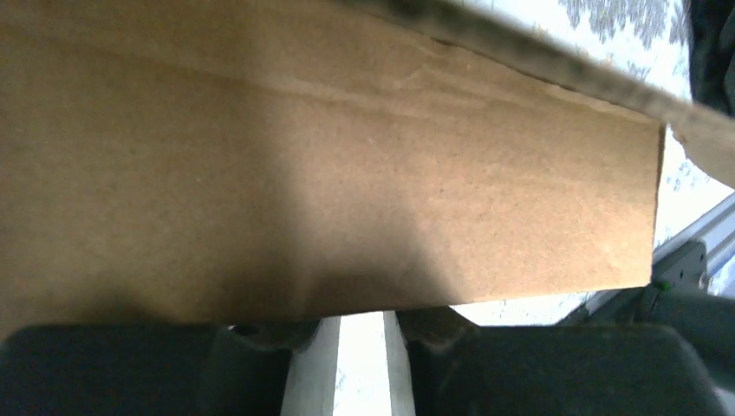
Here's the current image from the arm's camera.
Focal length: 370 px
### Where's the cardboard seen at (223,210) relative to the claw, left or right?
Left.

